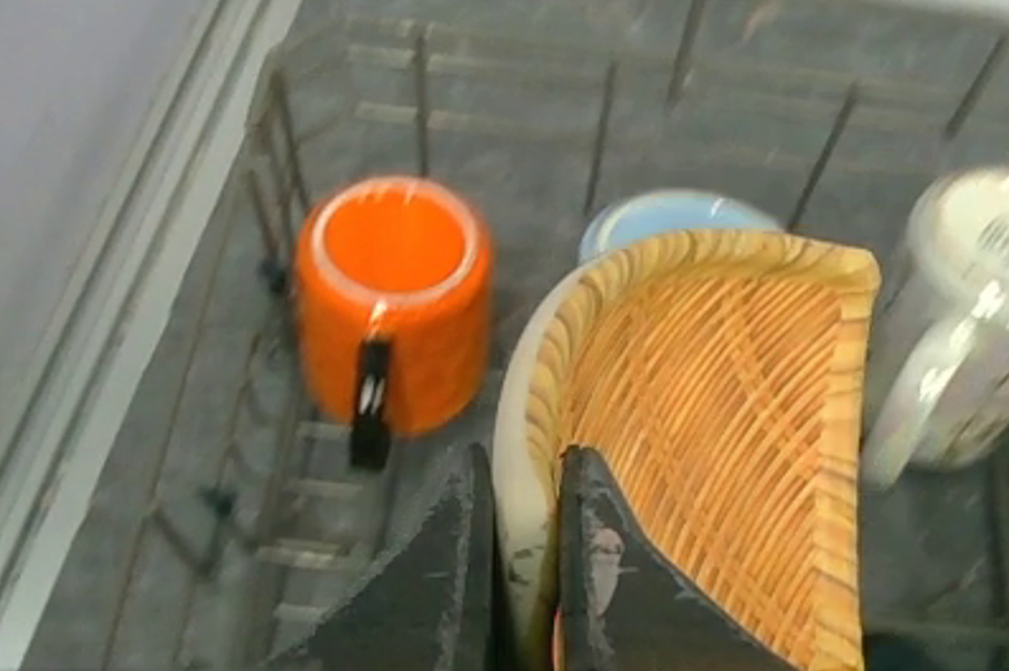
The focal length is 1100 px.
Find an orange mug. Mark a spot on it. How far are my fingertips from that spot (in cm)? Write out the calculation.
Where the fingertips would meet: at (531, 471), depth ≈ 14.9 cm
Orange mug: at (390, 242), depth ≈ 47.1 cm
Ahead = object depth - fingertip depth = 47.1 - 14.9 = 32.2 cm
Right of the fingertips ≈ -6.5 cm
Down from the fingertips ≈ -5.8 cm
Distance = √(ahead² + right² + down²) = √(32.2² + (-6.5)² + (-5.8)²) = 33.4 cm
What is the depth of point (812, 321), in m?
0.285
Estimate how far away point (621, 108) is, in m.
0.666
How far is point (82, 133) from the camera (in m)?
0.612
